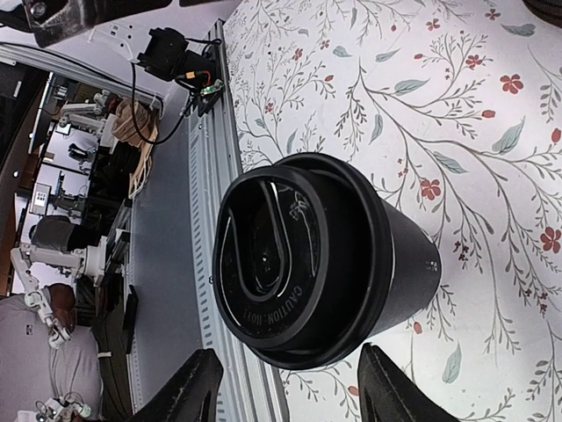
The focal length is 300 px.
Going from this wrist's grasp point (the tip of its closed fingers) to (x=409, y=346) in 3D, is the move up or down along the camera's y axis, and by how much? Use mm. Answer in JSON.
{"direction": "down", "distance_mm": 38}

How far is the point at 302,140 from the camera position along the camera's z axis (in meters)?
0.294

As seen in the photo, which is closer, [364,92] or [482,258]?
[482,258]

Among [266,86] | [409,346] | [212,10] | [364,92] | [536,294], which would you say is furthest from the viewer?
[212,10]

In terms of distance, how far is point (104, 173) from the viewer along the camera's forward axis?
3500mm

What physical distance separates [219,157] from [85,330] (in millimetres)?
910

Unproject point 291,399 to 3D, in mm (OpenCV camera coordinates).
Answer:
(8, 170, 230)

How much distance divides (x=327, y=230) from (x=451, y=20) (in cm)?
22.7

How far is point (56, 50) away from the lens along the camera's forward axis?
55.2 cm

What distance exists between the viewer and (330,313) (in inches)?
3.41

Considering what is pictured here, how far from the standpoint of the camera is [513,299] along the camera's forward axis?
12.9cm

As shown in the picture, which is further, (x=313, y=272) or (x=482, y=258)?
(x=482, y=258)

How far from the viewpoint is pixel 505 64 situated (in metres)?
0.151

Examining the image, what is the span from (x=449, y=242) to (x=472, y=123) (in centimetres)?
8.1

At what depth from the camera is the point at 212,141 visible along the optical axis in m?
0.457

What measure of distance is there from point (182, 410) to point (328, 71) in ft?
1.005

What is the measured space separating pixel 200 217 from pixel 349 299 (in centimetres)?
36.5

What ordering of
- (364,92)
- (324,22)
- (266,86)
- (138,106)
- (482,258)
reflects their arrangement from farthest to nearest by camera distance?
(138,106), (266,86), (324,22), (364,92), (482,258)

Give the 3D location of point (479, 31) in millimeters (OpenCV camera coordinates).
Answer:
(152, -136, 167)

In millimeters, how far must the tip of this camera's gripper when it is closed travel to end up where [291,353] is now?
5

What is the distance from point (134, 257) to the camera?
0.677 m

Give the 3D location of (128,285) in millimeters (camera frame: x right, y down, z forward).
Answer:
(-393, 196, 681)

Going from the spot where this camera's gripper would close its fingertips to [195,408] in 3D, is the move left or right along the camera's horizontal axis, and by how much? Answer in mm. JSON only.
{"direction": "left", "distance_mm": 27}

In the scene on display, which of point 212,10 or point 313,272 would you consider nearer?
point 313,272

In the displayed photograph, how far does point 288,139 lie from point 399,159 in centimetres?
13.6

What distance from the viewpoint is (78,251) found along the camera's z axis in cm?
89.8

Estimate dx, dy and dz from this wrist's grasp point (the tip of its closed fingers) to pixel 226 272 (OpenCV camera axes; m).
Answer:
(-0.024, -0.026, 0.029)
